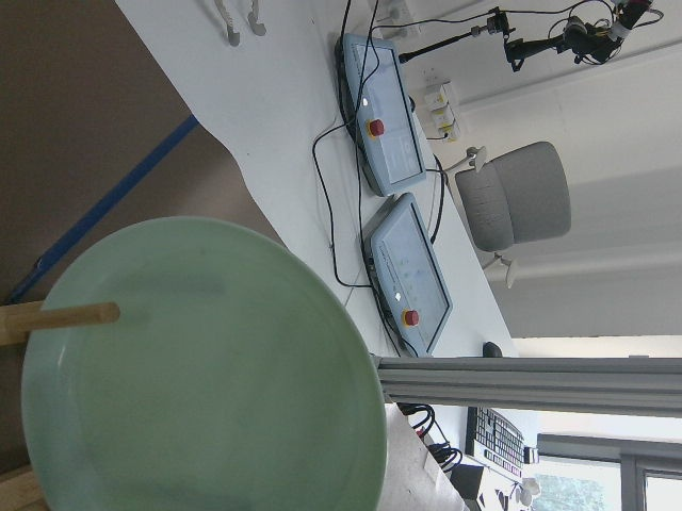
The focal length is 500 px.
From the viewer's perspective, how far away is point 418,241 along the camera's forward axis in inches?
39.88

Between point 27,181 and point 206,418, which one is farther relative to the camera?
point 27,181

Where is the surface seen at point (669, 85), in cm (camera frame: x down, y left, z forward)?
(-70.7, -134.1, 201.3)

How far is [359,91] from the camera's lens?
869mm

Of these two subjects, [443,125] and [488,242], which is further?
[443,125]

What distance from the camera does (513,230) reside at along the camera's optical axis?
220.9 cm

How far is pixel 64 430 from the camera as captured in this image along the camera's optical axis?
0.809 feet

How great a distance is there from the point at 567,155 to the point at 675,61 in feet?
1.916

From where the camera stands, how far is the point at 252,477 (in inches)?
9.25

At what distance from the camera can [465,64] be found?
224.0 centimetres

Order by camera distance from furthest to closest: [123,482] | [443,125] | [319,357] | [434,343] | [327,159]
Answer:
[443,125] > [434,343] > [327,159] > [123,482] > [319,357]

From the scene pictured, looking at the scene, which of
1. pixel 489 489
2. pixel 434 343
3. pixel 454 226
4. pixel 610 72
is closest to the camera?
pixel 434 343

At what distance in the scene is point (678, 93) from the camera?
6.632ft

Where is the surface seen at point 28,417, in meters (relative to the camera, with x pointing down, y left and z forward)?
(0.077, 0.150, 0.237)

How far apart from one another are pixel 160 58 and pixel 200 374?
457 millimetres

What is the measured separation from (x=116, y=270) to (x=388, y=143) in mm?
782

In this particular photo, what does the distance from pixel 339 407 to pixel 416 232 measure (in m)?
0.816

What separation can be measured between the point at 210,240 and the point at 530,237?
2167mm

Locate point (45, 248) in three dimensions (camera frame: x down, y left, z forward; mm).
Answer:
(-7, 202, 338)

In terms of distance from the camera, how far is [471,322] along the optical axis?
1.301 metres

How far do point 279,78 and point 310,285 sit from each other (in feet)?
2.003

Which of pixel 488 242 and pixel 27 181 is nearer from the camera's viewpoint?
pixel 27 181

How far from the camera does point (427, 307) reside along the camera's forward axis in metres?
1.018
